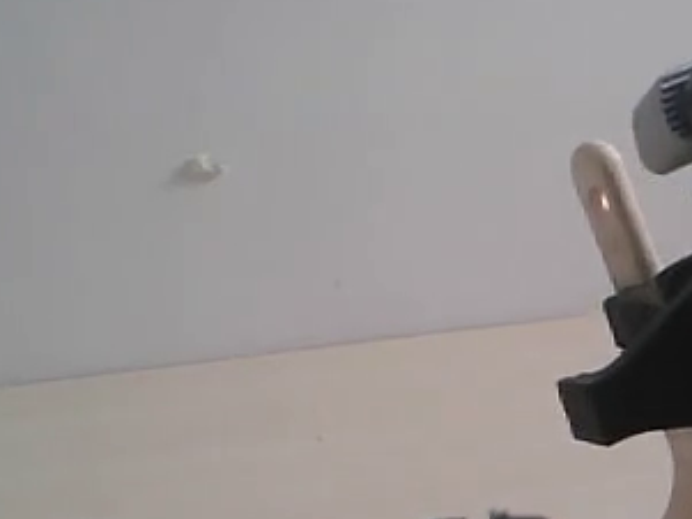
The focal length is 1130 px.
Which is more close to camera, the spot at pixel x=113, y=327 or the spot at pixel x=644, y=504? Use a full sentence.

Measured from the camera, the closer of the spot at pixel x=113, y=327 and the spot at pixel x=644, y=504 is the spot at pixel x=644, y=504.

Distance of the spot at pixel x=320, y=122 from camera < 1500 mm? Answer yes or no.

yes

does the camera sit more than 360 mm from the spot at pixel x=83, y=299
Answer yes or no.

yes

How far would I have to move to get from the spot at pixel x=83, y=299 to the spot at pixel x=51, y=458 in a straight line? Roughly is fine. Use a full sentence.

The distance separating the spot at pixel x=83, y=299 and the spot at pixel x=51, y=458 is roughly 114 mm.

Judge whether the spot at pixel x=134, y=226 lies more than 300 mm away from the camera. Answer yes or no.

yes

